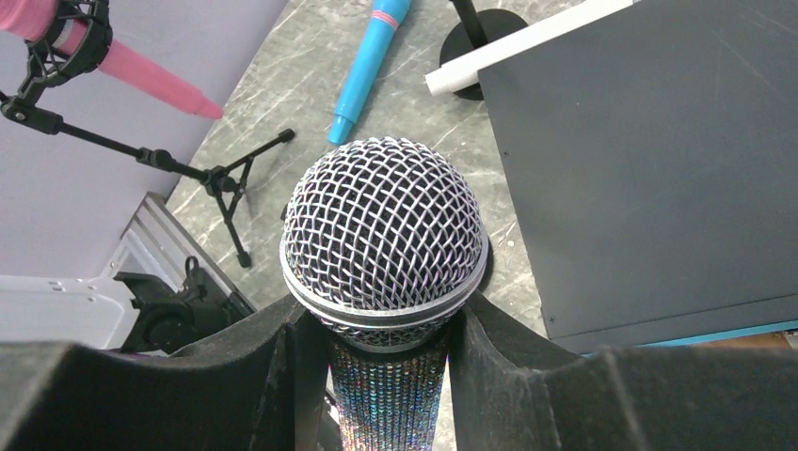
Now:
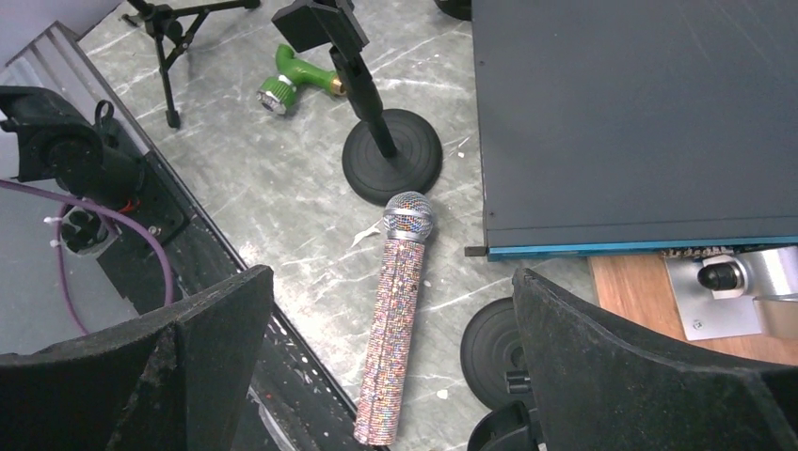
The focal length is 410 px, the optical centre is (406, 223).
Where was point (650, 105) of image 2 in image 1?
[710, 158]
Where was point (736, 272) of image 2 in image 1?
out of view
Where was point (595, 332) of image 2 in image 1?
on the gripper
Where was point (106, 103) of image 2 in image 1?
[192, 258]
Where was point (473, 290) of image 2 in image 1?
hidden
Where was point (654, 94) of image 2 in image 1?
[711, 144]
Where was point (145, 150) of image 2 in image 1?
[228, 292]
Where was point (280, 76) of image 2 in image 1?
hidden
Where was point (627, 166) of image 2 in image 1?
[698, 238]
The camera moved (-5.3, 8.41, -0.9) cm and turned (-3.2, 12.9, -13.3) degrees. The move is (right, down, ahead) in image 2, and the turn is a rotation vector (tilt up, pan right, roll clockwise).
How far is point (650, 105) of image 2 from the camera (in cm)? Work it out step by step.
In image 1: (710, 158)
Lens distortion: small
With the camera's turn undone = (710, 158) rotated by (3.2, -12.9, 13.3) degrees = (595, 198)
Disparity in y = 198 - 105 = 93 px
Pixels from centre = 198 - 223 = -25 px
Depth = (focal length × move down - pixels from centre × move ahead) / disparity = (410 × 8.41 - (-25) × (-0.9)) / 93 = (3448.1 - 22.5) / 93 = 3425.6 / 93 = 36.8 cm
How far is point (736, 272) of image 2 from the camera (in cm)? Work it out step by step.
In image 1: out of view, so can't triangulate
Estimated depth ≈ 31.9 cm
